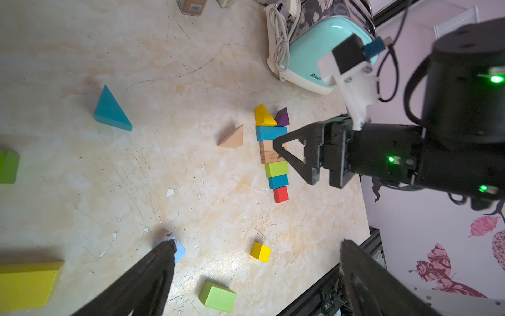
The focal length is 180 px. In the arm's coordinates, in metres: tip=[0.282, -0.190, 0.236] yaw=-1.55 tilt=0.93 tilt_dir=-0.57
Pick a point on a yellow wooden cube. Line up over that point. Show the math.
Yellow wooden cube: pixel (260, 252)
Going straight down, the gripper lands at: (166, 220)
Gap right in the image ≈ 0.162 m
Gap up in the image ≈ -0.061 m
Image right, in the arm's axes = (cos(yaw), sin(yaw)) = (cos(-1.55), sin(-1.55)) = (0.021, -1.000)
Image up, in the arm's axes = (-sin(yaw), cos(yaw)) = (1.000, 0.021)
Move = gap right × image right + gap up × image up = 0.162 × (0.021, -1.000) + (-0.061) × (1.000, 0.021) = (-0.058, -0.163) m
Goal = tip + move = (0.282, -0.190) + (-0.058, -0.163) = (0.224, -0.353) m
Distance to move = √((-0.058)² + (-0.163)²) = 0.173 m
Lined up to begin with (within 0.02 m)? 0.173 ≥ 0.02, so no
